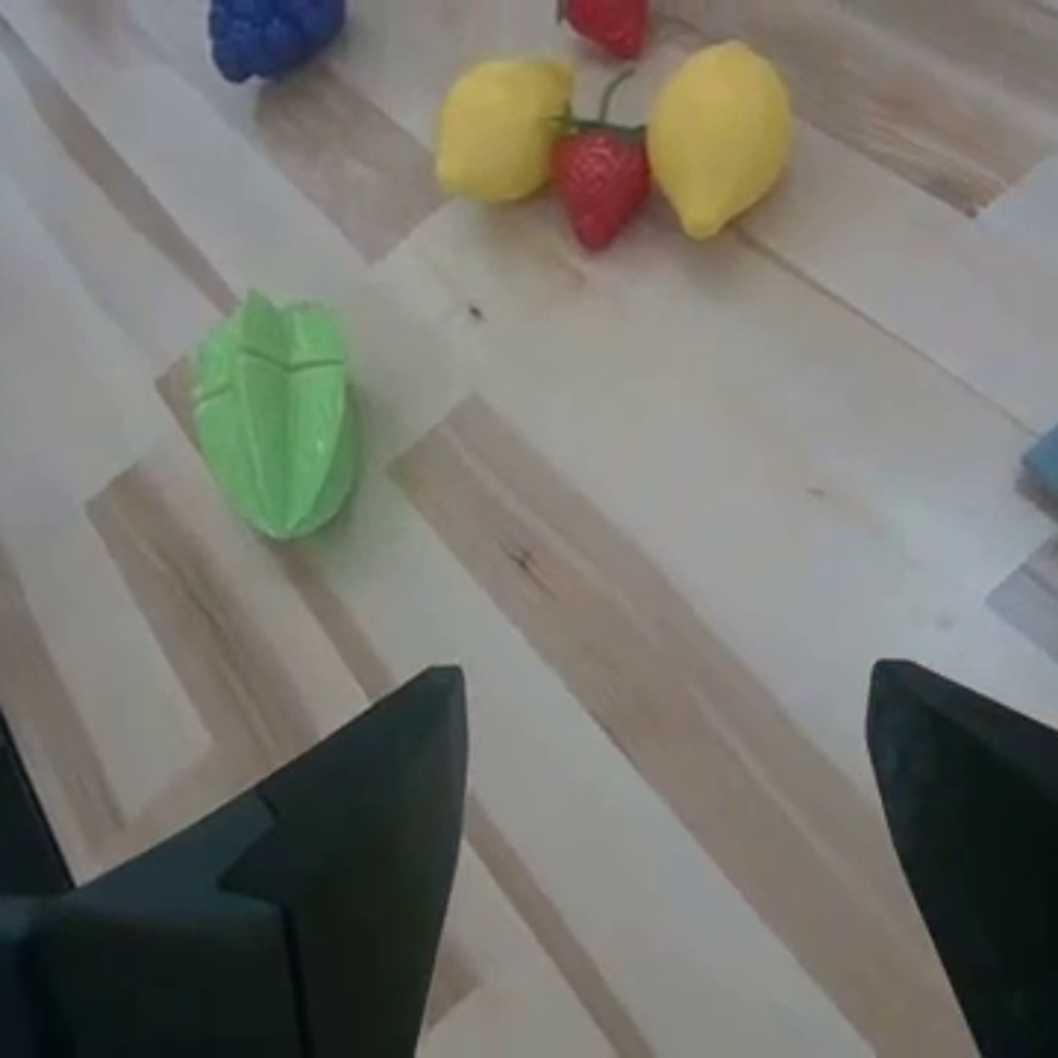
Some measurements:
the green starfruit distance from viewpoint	10.9 in
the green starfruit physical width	2.0 in
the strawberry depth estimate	11.6 in
